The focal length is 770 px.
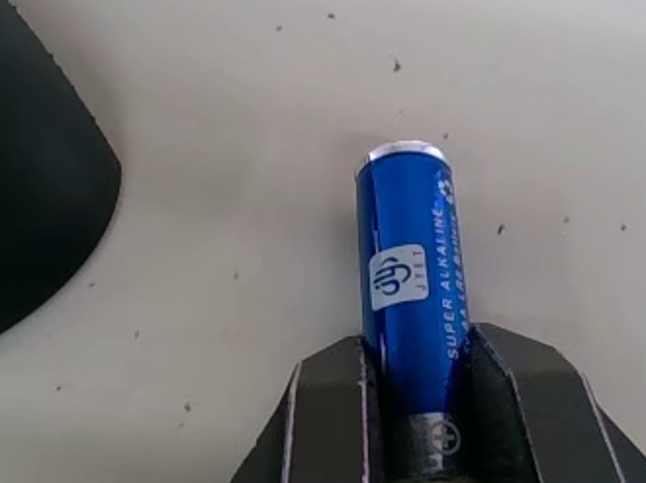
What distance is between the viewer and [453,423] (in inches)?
3.41

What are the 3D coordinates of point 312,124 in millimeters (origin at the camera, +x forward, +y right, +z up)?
(127, -2, 19)

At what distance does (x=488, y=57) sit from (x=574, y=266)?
0.143ft

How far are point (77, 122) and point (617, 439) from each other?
86 millimetres

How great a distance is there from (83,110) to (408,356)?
0.063 meters

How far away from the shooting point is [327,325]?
10.7cm

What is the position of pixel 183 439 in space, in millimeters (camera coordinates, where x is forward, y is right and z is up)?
(100, -18, -26)

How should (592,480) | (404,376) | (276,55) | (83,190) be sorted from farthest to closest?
(276,55)
(83,190)
(404,376)
(592,480)

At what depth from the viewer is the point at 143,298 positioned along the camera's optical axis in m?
0.111

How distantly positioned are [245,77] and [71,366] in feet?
0.184

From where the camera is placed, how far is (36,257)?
0.107 metres

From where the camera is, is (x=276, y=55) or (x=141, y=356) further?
(x=276, y=55)

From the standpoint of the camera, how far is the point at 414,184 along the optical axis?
106 millimetres

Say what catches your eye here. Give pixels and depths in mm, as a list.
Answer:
- blue battery [410, 298]: 96 mm

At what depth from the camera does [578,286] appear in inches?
4.44

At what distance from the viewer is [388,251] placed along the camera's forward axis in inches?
3.99

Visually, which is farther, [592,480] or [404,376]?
[404,376]

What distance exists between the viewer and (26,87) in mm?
112
